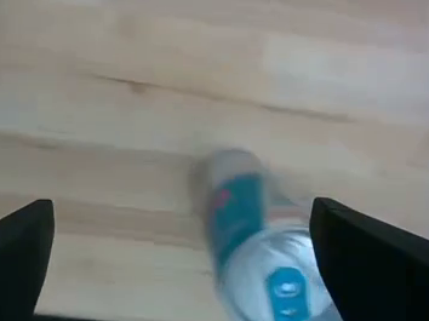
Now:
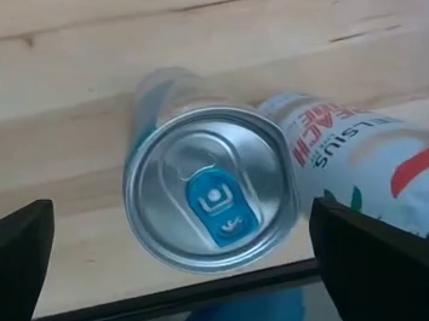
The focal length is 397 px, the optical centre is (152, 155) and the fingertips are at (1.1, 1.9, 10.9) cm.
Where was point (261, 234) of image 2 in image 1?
out of view
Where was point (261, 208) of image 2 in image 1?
[313, 307]
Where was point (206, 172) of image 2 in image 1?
[286, 269]
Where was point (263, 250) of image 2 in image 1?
out of view
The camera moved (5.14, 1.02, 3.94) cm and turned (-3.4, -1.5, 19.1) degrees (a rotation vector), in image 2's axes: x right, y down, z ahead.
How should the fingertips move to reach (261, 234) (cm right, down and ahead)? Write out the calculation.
Match in image 1: out of view, so can't triangulate
Depth by eye ≈ 12.3 cm
Right of the camera = (x − centre x) × depth ÷ focal length = (261 − 152) × 12.3 ÷ 397 = 3.4 cm
Down from the camera = (y − centre y) × depth ÷ focal length = (234 − 155) × 12.3 ÷ 397 = 2.4 cm
Offset = (right, down, depth) − fingertips = (3.4, 2.4, 12.3) − (1.1, 1.9, 10.9) = (2.3, 0.5, 1.4) cm
Would closing now pinch that exact spot? maybe
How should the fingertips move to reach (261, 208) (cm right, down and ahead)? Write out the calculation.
Match in image 1: (313, 307)
Lens distortion: small
Without the rotation = (313, 307) rotated by (3.4, 1.5, -19.1) degrees = (359, 221)
Disparity in x = 359 − 261 = 98 px
Pixels from centre = 359 − 152 = 207 px
Depth = (focal length × move right − pixels from centre × move ahead) ÷ disparity = (397 × 5.14 − 207 × 3.94) ÷ 98 = (2040.58 − 815.58) ÷ 98 = 1225 ÷ 98 = 12.5 cm
Right of the camera = (x − centre x) × depth ÷ focal length = (261 − 152) × 12.5 ÷ 397 = 3.4 cm
Down from the camera = (y − centre y) × depth ÷ focal length = (208 − 155) × 12.5 ÷ 397 = 1.7 cm
Offset = (right, down, depth) − fingertips = (3.4, 1.7, 12.5) − (1.1, 1.9, 10.9) = (2.3, -0.2, 1.6) cm
Would closing now pinch that exact spot? maybe
